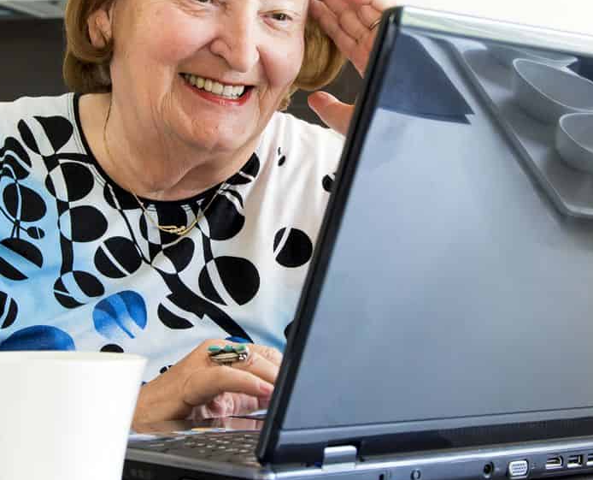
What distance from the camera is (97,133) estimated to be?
4.55 ft

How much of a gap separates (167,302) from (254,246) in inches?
4.9

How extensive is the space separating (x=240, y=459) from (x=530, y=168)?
25 centimetres

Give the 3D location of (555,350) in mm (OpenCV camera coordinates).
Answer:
(163, 69, 799)

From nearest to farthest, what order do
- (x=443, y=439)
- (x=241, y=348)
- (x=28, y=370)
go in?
(x=28, y=370)
(x=443, y=439)
(x=241, y=348)

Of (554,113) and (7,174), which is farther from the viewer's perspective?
(7,174)

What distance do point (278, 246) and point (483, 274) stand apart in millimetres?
644

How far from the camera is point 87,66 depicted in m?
1.52

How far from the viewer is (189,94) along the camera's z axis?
4.31 feet

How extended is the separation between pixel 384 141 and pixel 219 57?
2.23 ft

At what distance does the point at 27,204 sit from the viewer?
1.30m

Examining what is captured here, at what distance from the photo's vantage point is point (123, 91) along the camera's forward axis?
1374 millimetres

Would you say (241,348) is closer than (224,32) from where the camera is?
Yes

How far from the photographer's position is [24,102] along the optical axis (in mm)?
1402

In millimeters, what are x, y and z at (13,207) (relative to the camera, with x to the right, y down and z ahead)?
(-294, -34, 1289)

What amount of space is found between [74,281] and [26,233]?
71 millimetres

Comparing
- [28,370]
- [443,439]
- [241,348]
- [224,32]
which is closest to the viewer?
[28,370]

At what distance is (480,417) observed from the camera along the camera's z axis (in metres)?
0.80

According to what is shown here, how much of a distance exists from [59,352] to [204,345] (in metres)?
0.28

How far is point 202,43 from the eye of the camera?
1.30 m

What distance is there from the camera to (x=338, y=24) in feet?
4.66

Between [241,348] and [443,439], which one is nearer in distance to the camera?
[443,439]

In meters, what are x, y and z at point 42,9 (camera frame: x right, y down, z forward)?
(-0.70, -0.63, 3.39)
